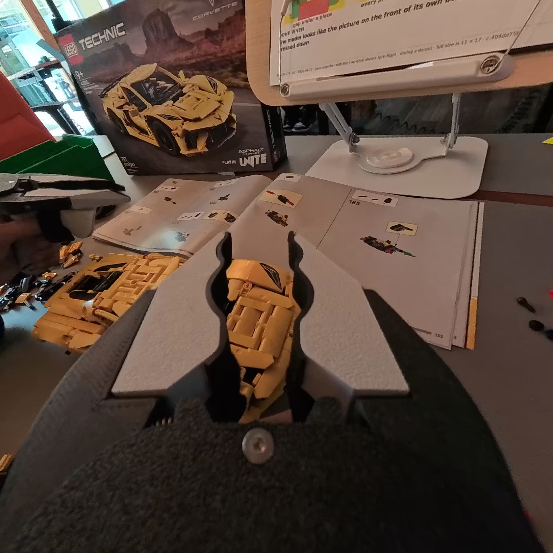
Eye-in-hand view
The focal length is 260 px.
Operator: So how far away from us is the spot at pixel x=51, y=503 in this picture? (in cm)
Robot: Maybe 4.3 cm.
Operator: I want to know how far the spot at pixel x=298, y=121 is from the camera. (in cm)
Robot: I'd estimate 216.9 cm.
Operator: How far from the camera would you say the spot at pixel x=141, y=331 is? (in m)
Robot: It's 0.077 m away.
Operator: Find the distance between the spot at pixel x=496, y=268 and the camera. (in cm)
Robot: About 24.3 cm from the camera.
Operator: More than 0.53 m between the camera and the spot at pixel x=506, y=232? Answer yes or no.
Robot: No.
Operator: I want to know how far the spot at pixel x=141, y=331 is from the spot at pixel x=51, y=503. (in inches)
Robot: It comes to 1.6 in.
